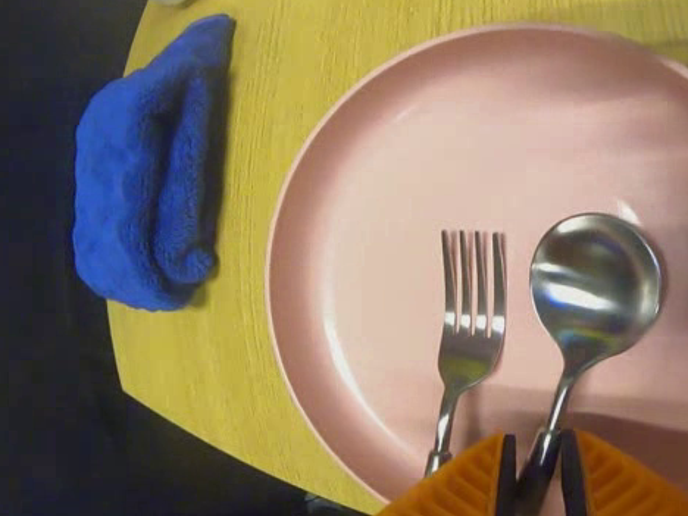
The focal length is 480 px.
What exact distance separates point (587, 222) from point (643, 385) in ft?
0.208

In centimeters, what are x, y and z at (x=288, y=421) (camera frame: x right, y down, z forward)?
(-3.7, 10.0, 25.4)

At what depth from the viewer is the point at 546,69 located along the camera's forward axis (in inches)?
5.26

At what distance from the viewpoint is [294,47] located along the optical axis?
0.248 meters

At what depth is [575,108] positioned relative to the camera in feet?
0.439

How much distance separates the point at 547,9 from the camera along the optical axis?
15.0 cm

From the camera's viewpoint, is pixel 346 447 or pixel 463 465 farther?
pixel 346 447

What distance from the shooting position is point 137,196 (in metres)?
0.249

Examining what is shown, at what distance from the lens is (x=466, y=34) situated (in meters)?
0.137

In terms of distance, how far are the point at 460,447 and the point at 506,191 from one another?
11.4 cm

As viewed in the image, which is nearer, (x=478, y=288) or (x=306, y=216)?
(x=478, y=288)

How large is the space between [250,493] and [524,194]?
902 mm

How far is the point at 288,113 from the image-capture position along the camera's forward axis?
0.806 ft

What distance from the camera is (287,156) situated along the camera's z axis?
0.803 ft

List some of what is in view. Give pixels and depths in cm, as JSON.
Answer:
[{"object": "spoon", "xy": [590, 297], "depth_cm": 13.2}, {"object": "pink plate", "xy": [409, 143], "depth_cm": 17.7}]

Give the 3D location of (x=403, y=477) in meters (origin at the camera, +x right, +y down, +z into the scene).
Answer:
(0.017, 0.102, 0.179)

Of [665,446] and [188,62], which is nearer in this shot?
[665,446]

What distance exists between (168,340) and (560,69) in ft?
1.074
